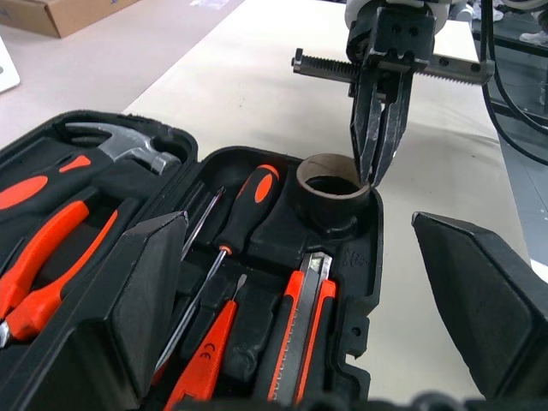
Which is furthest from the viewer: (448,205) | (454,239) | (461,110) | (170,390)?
(461,110)

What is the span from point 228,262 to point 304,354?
0.07 metres

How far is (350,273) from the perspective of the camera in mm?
209

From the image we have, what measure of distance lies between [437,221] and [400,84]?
0.14 metres

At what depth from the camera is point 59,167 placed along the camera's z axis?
9.58 inches

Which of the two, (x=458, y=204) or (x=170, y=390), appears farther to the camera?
(x=458, y=204)

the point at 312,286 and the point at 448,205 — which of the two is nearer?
the point at 312,286

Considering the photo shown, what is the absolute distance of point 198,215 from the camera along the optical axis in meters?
0.23

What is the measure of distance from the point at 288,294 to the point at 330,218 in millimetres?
60

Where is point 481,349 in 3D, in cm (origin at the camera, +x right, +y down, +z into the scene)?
(4.4, 3.0, 7.0)

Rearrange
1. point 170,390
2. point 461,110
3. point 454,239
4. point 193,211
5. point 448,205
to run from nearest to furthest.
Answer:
point 454,239 → point 170,390 → point 193,211 → point 448,205 → point 461,110

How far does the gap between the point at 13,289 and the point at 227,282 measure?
112 millimetres

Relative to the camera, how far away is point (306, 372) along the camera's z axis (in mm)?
168

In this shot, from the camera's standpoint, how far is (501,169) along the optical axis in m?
0.32

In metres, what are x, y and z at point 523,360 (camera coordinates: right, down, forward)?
(0.045, 0.028, 0.060)

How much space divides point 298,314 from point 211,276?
0.06 meters

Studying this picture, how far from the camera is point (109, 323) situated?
5.7cm

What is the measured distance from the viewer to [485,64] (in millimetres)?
215

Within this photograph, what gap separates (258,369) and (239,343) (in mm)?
16

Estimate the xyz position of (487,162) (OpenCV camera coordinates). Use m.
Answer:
(0.209, -0.043, 0.325)

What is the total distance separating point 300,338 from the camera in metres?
0.18

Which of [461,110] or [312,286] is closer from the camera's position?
[312,286]

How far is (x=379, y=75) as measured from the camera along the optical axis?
0.685 ft
